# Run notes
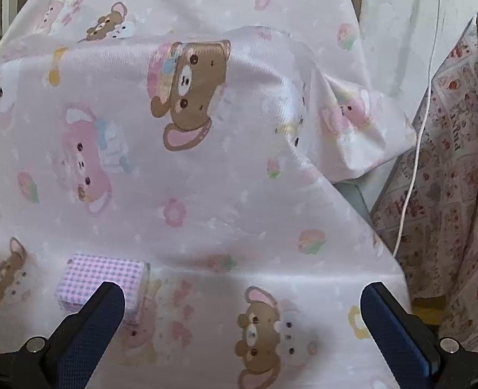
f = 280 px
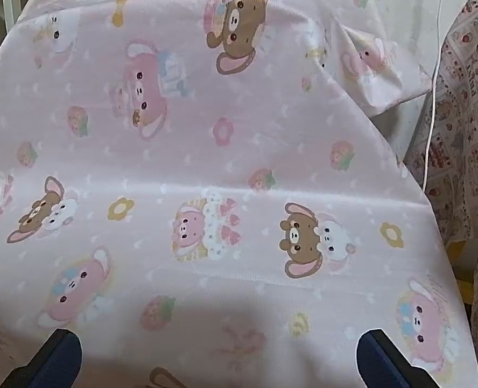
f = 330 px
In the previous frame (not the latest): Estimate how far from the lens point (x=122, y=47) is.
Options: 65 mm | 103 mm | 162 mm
162 mm

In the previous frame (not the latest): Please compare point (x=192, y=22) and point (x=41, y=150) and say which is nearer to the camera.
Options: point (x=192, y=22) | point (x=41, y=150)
point (x=41, y=150)

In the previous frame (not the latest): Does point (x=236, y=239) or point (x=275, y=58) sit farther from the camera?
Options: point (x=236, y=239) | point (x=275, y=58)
point (x=236, y=239)

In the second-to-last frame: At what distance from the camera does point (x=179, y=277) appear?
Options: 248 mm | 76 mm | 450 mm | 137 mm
248 mm

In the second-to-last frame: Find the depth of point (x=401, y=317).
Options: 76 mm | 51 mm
76 mm

